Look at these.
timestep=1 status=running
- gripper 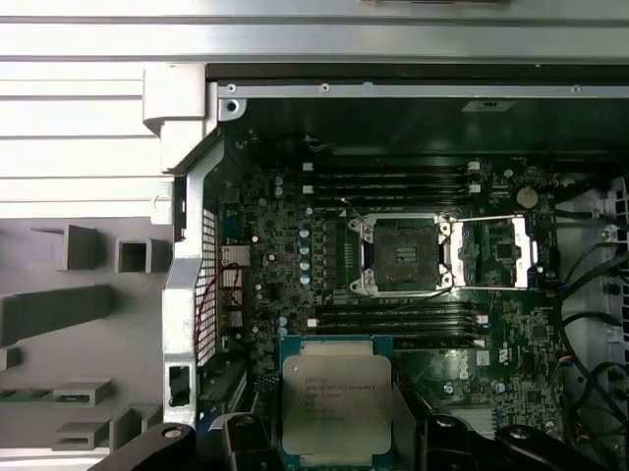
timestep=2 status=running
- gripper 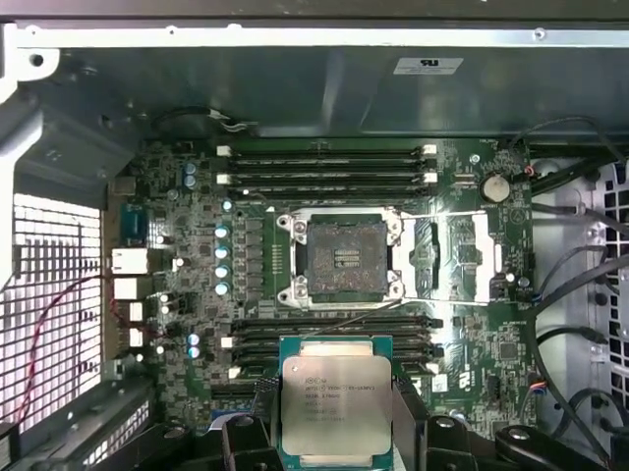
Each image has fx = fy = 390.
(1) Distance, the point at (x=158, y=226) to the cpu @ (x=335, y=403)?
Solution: 0.198 m.
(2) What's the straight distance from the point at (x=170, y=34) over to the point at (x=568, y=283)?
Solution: 0.263 m.
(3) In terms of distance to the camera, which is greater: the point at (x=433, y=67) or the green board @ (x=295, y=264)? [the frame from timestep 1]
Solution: The green board @ (x=295, y=264).
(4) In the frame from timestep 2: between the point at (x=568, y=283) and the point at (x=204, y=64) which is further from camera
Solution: The point at (x=568, y=283).
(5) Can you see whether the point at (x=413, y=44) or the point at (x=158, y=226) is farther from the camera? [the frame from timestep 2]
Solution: The point at (x=158, y=226).
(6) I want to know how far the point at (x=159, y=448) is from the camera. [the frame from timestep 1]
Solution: 0.094 m.
